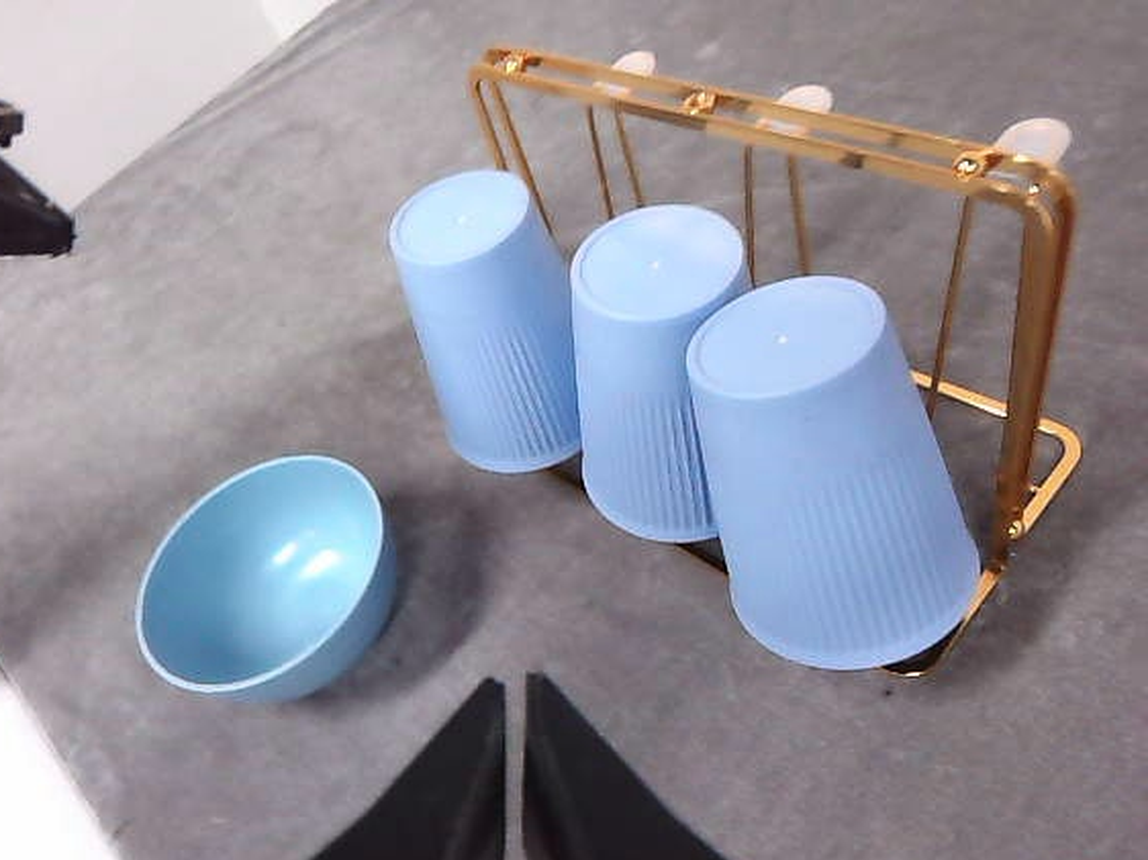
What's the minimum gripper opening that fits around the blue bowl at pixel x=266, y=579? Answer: roughly 11.9 centimetres
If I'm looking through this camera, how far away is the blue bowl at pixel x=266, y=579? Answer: Approximately 45.2 centimetres.
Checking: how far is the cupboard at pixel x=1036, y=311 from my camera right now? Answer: Somewhere near 25.0 centimetres.
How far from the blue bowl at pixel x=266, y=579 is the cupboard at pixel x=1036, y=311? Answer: roughly 34.3 centimetres
